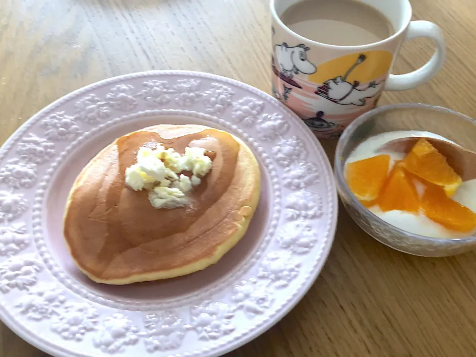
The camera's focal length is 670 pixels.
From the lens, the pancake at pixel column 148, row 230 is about 15.3in away.
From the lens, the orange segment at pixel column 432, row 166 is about 16.5in away.
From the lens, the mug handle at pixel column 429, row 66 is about 17.3in away.
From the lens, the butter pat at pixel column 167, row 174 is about 15.7in away.
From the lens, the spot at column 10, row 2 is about 21.9in away.
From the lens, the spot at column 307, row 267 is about 15.2in away.
